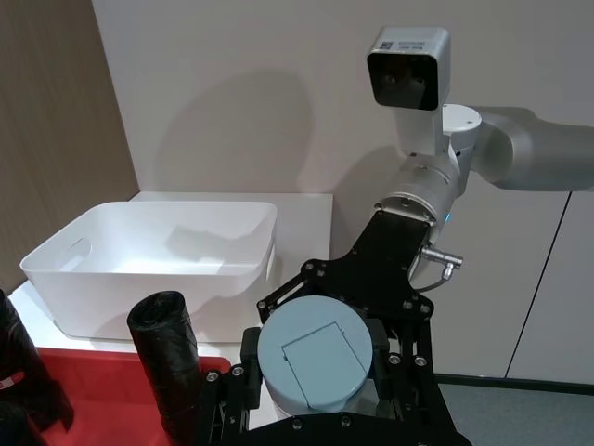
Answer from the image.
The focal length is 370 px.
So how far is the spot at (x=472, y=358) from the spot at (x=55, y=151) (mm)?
around 1151 mm

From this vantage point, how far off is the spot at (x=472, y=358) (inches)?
around 41.4 in

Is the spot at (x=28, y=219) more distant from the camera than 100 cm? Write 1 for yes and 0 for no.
0

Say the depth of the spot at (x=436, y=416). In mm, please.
around 139 mm

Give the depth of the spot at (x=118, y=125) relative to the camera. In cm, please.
around 83.2 cm

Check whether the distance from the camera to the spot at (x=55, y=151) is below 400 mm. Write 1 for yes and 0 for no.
0

